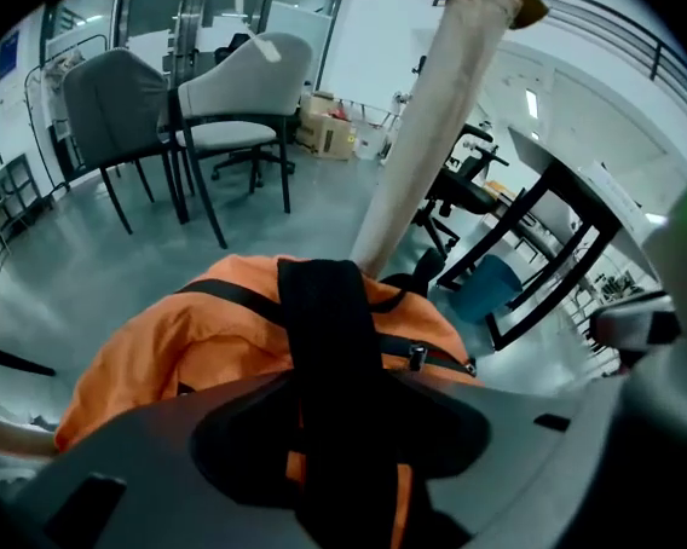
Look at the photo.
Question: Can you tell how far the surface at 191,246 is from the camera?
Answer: That's 675 mm.

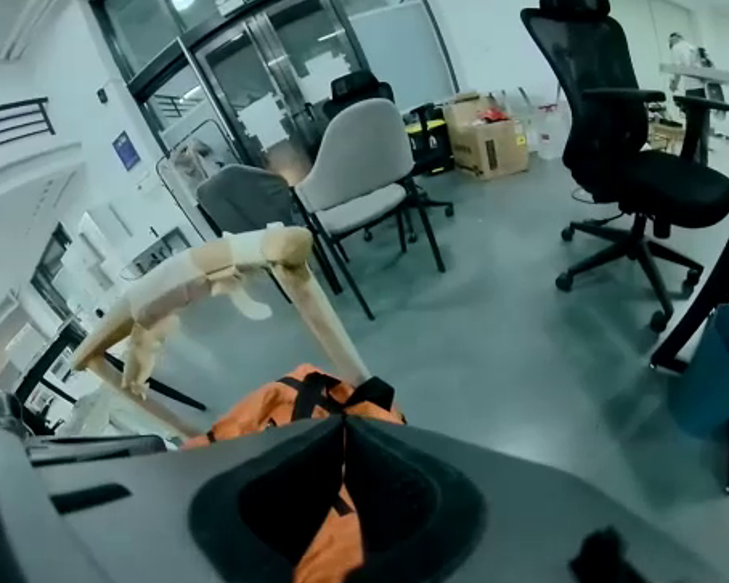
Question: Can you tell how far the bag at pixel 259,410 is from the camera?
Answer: That's 307 mm.

